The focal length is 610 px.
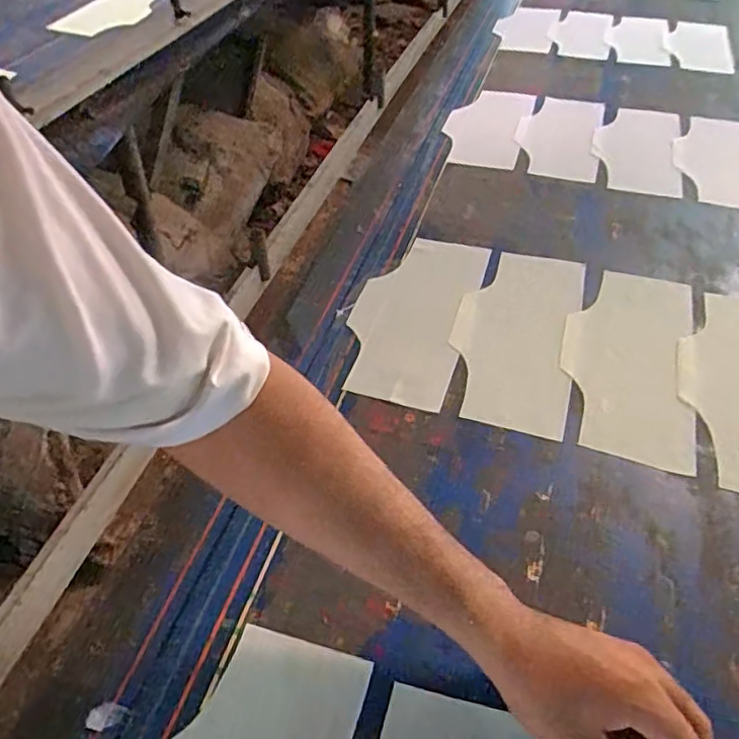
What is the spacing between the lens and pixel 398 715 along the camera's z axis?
422 millimetres

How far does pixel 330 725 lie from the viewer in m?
0.419

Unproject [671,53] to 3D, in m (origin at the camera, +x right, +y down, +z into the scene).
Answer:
(0.599, -0.627, 1.200)

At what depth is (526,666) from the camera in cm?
37.7

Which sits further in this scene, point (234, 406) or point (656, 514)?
point (656, 514)

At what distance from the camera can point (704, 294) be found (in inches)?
27.96

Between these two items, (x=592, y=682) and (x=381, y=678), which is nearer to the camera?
(x=592, y=682)

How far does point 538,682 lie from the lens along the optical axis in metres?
0.377

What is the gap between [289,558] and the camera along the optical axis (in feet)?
1.696

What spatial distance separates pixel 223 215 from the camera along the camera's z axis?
197.1 cm

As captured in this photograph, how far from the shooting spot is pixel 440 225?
0.857 meters

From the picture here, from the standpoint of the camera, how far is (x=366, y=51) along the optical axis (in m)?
2.635

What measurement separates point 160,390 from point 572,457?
0.400 m

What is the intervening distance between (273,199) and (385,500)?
2.021m

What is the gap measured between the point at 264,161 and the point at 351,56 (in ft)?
2.991

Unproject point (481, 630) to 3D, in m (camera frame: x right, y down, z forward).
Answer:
(0.071, 0.164, 0.382)

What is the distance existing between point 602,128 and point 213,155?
1.287 metres

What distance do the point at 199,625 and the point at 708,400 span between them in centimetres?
51.8

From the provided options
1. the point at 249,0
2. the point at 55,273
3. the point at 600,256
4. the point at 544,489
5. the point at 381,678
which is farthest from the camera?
the point at 249,0

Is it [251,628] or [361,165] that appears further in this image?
[361,165]

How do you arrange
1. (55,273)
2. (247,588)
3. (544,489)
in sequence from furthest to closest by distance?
1. (544,489)
2. (247,588)
3. (55,273)

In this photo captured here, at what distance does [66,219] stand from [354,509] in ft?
0.747

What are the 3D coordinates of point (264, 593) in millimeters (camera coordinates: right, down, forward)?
(-84, 180, 487)
